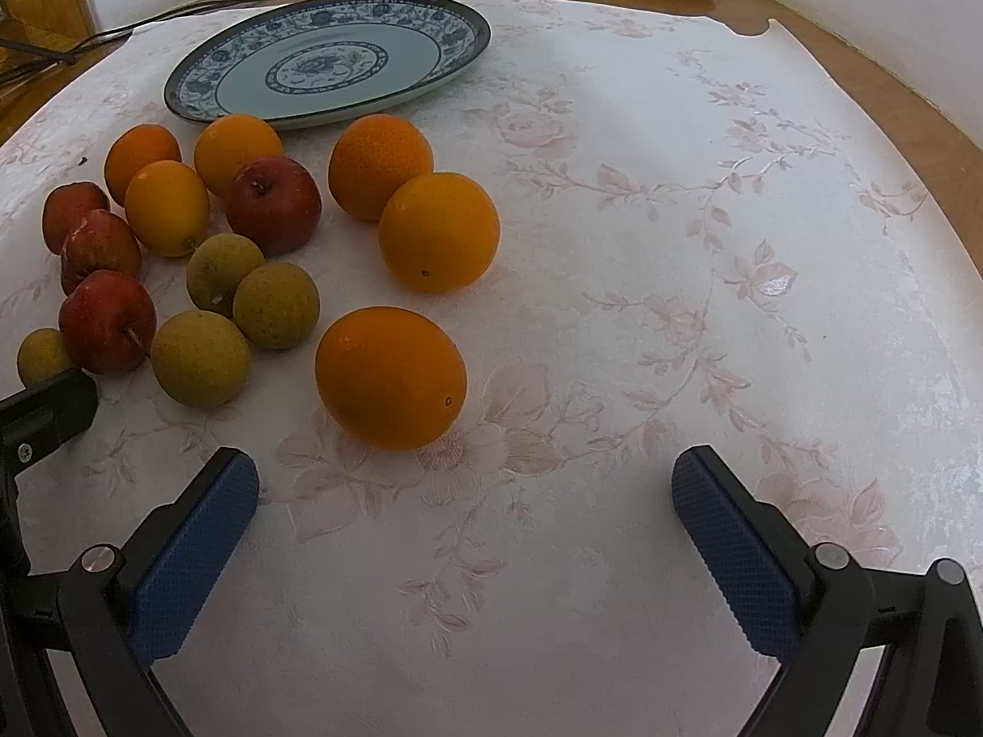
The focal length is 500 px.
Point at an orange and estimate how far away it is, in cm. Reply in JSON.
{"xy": [390, 372], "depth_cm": 10.2}
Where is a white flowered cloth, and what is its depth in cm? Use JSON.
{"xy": [485, 621], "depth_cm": 9.3}
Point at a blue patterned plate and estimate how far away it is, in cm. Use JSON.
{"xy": [336, 58], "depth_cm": 24.5}
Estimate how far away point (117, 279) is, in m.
0.119
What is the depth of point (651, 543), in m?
0.103
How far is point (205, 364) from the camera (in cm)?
11.1
